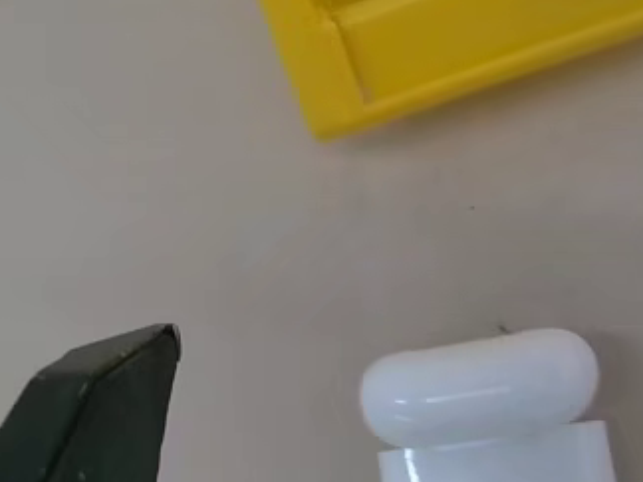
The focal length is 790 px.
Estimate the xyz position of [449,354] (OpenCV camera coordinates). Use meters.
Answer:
(0.027, 0.024, 0.163)

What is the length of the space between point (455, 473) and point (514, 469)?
0.042 ft

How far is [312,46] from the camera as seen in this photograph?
0.175m

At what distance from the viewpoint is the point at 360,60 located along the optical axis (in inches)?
6.84

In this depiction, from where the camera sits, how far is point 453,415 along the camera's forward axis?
159 mm

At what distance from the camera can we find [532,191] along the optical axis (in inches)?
7.51

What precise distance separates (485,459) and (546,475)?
14mm

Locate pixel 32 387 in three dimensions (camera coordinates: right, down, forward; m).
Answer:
(-0.028, 0.014, 0.075)

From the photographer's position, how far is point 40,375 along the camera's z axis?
0.255ft

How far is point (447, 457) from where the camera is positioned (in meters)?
0.168

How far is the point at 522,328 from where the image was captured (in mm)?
182

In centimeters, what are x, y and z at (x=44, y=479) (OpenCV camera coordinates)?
(-2.3, 2.0, 6.4)

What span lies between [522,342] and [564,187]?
4.8 centimetres

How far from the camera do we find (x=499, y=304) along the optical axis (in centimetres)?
18.5

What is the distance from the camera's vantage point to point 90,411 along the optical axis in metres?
0.073
